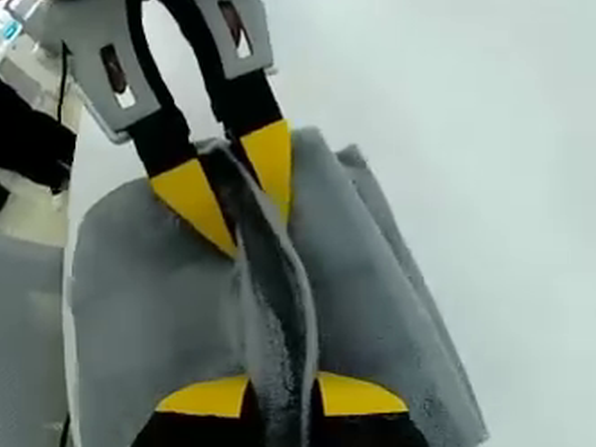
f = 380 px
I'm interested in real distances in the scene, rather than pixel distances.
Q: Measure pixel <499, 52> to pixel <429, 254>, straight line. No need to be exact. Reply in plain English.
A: The distance is about 14 cm.
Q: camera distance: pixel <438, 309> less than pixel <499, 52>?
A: yes
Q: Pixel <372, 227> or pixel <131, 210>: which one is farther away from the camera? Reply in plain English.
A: Pixel <131, 210> is farther.
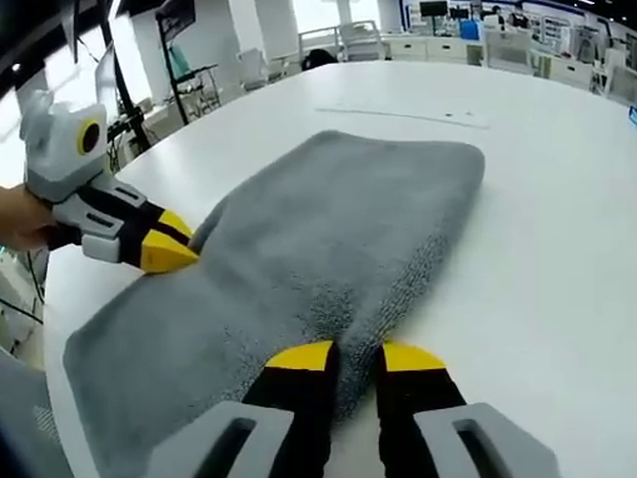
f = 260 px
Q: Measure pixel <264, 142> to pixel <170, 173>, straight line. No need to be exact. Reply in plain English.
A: The distance is about 17 cm.
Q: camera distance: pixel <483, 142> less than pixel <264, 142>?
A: yes
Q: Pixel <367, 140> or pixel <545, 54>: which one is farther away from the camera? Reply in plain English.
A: Pixel <545, 54> is farther.
